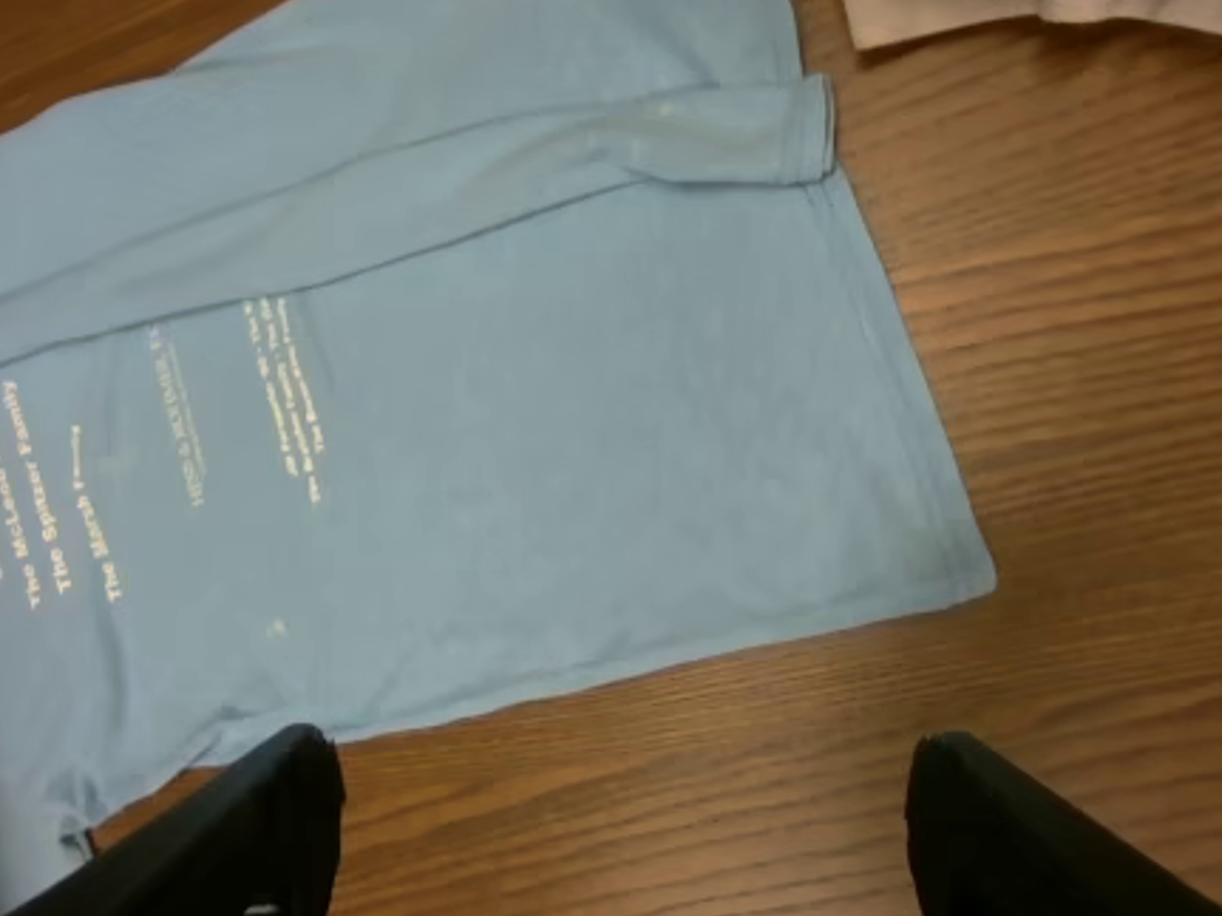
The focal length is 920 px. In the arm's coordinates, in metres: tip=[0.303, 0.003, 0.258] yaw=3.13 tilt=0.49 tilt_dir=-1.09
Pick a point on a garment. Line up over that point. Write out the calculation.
Garment: pixel (341, 398)
Spot straight below the gripper: (797, 532)
Error right in the picture ≈ -0.199 m
Error up in the picture ≈ 0.054 m
Picture right, in the arm's axes = (cos(yaw), sin(yaw)) = (cos(3.13), sin(3.13)) = (-1.000, 0.012)
Picture up, in the arm's axes = (-sin(yaw), cos(yaw)) = (-0.012, -1.000)
Move = error right × picture right + error up × picture up = -0.199 × (-1.000, 0.012) + 0.054 × (-0.012, -1.000) = (0.198, -0.056) m
New position = tip + move = (0.303, 0.003) + (0.198, -0.056) = (0.501, -0.053) m
Length of the move = √(0.198² + (-0.056)²) = 0.206 m
Lined up before the move (within 0.02 m)? 0.206 ≥ 0.02, so no
